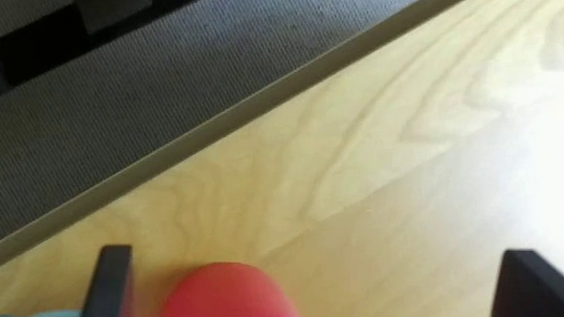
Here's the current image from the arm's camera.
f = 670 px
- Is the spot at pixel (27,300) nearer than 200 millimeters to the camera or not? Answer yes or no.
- No.
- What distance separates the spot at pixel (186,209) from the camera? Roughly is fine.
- 354 millimeters.
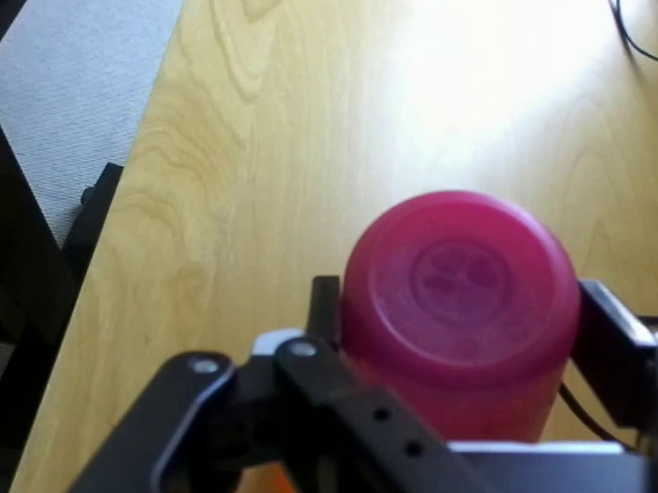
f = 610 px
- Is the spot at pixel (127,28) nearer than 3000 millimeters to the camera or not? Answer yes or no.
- Yes.
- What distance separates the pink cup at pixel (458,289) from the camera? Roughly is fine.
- 152 millimeters.
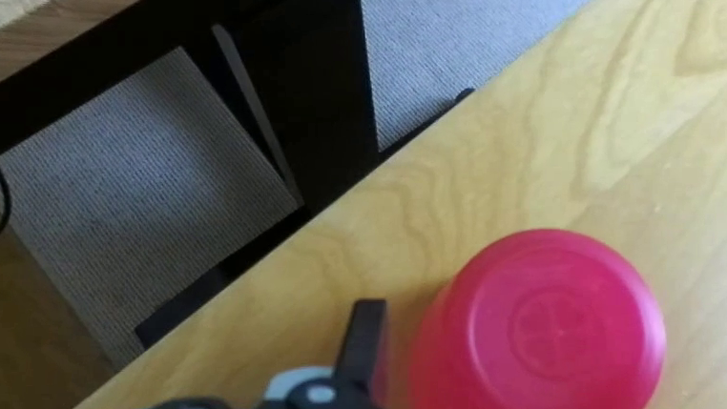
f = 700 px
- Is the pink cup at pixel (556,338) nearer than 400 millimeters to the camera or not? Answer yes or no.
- Yes.
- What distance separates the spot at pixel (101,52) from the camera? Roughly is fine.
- 399 millimeters.
